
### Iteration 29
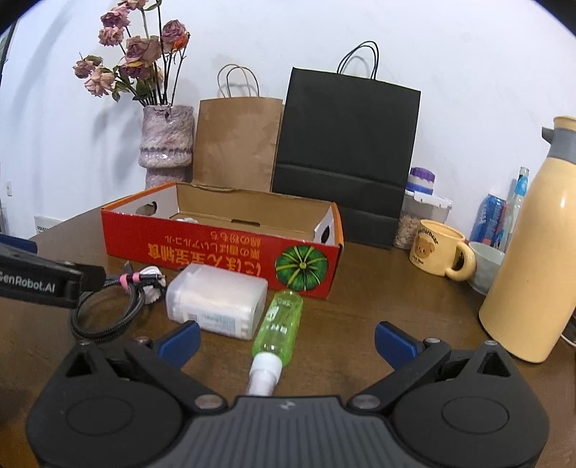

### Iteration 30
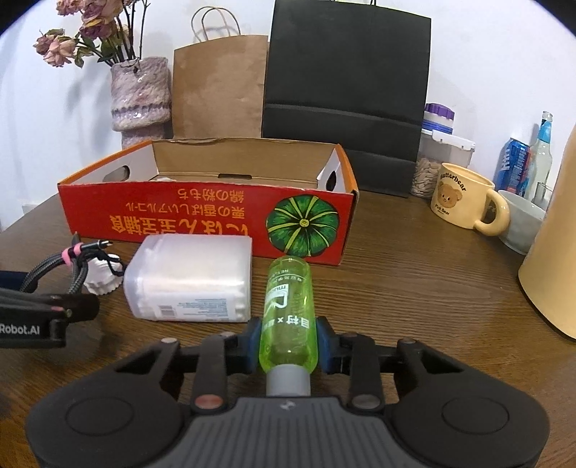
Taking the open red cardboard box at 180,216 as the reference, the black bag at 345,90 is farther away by 121 millimetres.
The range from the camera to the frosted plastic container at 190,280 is 155 millimetres.
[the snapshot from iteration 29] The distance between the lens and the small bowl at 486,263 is 360 millimetres.
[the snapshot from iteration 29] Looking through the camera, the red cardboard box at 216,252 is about 307 millimetres away.
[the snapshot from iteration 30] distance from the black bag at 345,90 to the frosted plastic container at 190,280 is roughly 365 millimetres
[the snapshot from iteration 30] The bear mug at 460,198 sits 324 millimetres from the camera.
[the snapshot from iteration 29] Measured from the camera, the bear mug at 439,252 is 417 millimetres away.
